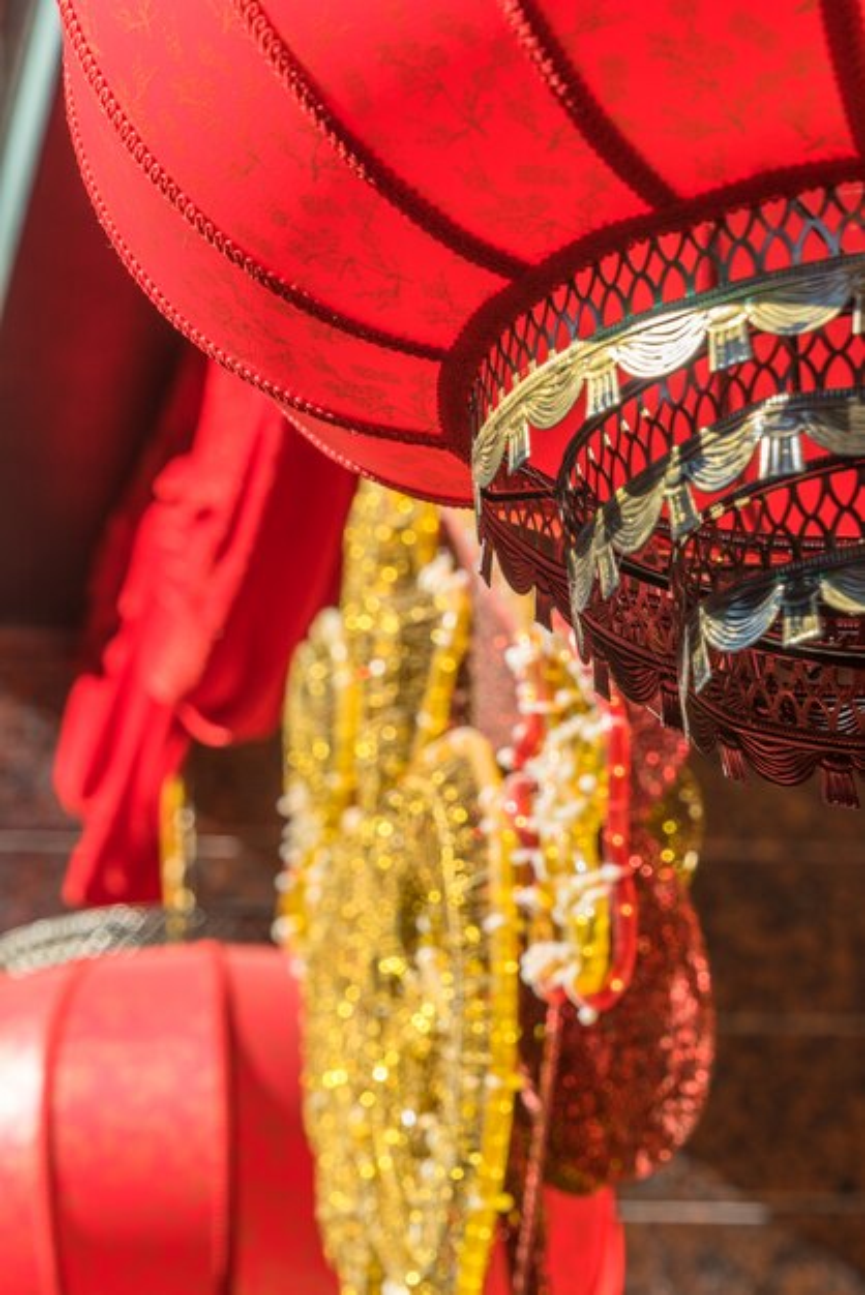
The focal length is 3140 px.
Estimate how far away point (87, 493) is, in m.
3.242
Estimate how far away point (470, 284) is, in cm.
123.2
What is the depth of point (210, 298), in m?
1.297
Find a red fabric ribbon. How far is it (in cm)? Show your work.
Position in the image: (191, 615)
Endpoints: (87, 900), (270, 404)
Size in the image = √((270 − 87)² + (900 − 404)²) = 529 px
Actual size ≈ 42.0 cm
Depth = focal length × actual size / size in the image = 3140 × 42.0 / 529 = 249.3 cm
